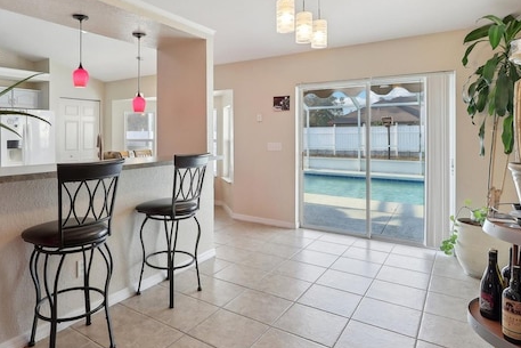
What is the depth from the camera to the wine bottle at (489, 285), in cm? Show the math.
Opposite edges: (494, 249), (488, 319)
Real size parallel to the image plane: about 24.6 cm
Apparent size = sqrt((494 - 488)^2 + (319 - 249)^2) = 70 px
Focal length: about 330 px
Distance from the camera = focal length * real size / apparent size = 330 * 24.6 / 70 = 116.0 cm
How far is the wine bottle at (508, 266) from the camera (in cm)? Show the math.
Opposite edges: (510, 247), (503, 286)
Real size parallel to the image plane: about 14.9 cm
Apparent size = sqrt((510 - 503)^2 + (286 - 247)^2) = 40 px
Distance from the camera = focal length * real size / apparent size = 330 * 14.9 / 40 = 122.9 cm
